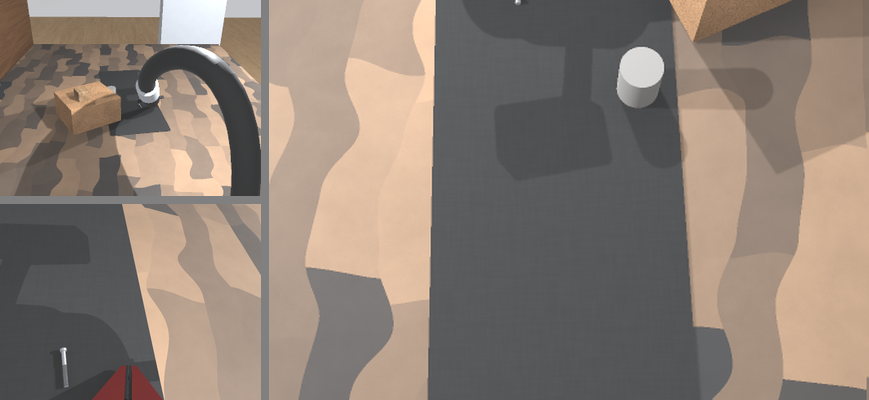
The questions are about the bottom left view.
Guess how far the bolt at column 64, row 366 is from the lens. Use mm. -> 122 mm
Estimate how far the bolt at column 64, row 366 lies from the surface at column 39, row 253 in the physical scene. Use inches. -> 4.7 in
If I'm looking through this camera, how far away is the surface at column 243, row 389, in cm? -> 14.8 cm
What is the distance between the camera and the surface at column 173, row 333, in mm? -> 163 mm
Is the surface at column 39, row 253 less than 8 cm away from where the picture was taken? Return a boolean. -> false
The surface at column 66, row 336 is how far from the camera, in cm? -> 13.8 cm
